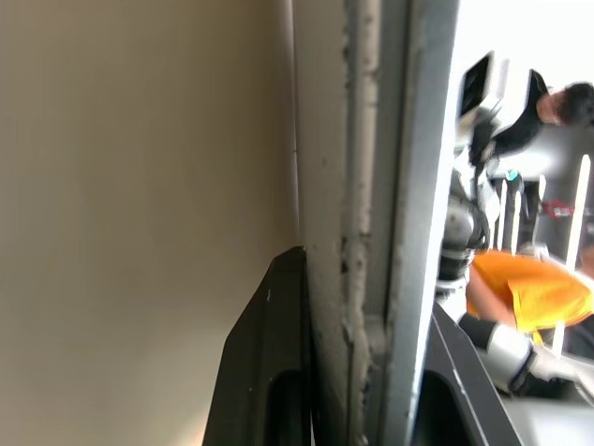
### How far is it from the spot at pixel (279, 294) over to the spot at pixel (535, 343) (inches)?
About 17.8 inches

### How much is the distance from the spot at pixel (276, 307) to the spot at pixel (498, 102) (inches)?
About 8.2 inches

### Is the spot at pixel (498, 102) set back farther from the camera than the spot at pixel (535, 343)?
No

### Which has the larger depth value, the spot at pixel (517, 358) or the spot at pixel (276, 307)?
The spot at pixel (517, 358)

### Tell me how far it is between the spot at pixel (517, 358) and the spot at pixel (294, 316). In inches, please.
About 15.9 inches

